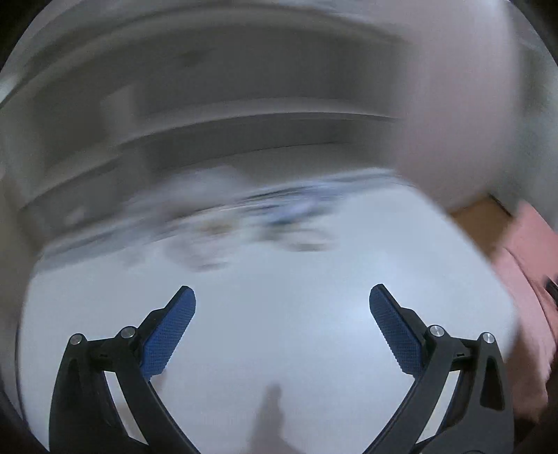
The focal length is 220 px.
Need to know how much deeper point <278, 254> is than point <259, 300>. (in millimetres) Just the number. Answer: 45
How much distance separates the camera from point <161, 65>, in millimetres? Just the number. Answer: 281
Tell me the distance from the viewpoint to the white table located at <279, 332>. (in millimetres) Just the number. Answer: 185
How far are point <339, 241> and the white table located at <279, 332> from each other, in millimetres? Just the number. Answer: 141
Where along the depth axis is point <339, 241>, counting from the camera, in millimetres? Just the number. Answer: 270
